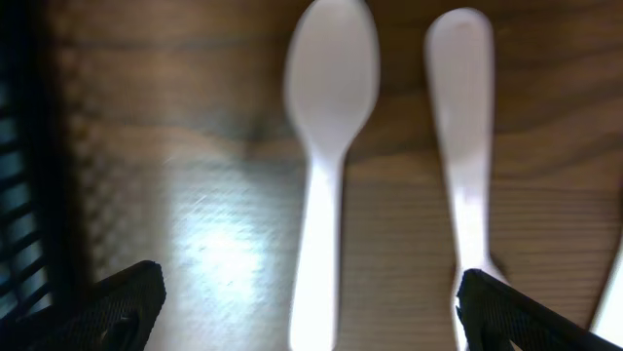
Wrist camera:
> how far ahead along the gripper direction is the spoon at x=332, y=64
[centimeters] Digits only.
6.0
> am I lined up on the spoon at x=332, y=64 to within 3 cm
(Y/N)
N
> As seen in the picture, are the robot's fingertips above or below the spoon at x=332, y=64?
below
